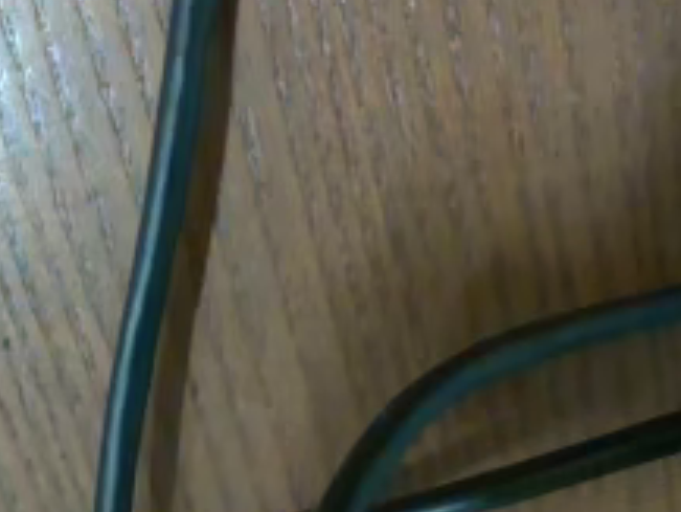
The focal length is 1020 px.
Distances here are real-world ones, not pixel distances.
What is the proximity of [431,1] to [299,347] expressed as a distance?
43mm

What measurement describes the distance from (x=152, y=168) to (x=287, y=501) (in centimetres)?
4.7

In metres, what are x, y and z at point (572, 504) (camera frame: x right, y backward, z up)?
(0.032, -0.138, -0.034)

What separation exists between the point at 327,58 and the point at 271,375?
0.039m

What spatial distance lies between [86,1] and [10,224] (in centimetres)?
2.7

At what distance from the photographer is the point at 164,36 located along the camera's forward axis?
116 mm

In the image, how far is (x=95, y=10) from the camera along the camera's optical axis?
0.115 metres

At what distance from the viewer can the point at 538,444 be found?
0.442 ft

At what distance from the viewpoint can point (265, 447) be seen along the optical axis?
0.130 meters

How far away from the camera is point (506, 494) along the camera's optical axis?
134 millimetres

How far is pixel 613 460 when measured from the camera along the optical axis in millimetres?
135

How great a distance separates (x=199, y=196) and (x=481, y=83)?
0.035 meters

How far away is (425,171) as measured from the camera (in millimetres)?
123

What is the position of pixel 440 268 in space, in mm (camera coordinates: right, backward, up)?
(12, -127, -2)

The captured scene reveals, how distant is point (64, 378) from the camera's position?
12.5cm

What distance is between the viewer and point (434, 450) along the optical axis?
0.133m

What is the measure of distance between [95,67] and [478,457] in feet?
0.225

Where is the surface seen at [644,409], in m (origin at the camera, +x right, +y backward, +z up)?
(0.040, -0.135, -0.020)
